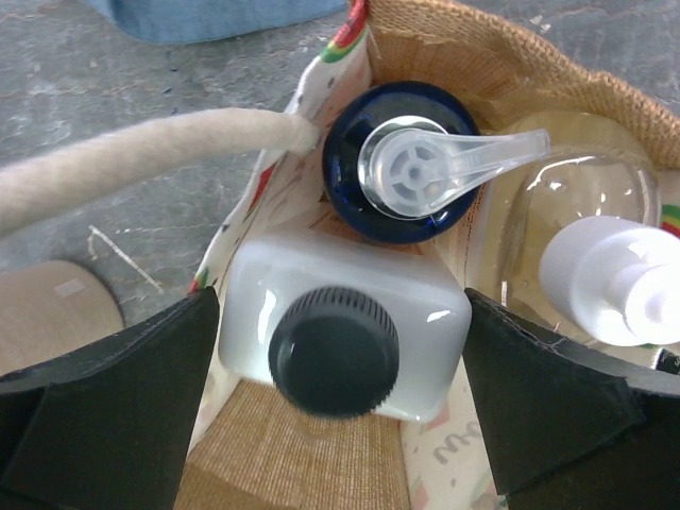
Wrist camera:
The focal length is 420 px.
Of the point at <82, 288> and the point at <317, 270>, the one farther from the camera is the point at <82, 288>.
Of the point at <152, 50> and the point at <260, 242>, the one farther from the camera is the point at <152, 50>.
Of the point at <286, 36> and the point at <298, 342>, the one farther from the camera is the point at <286, 36>.
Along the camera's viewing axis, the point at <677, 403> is 5.2 cm out.
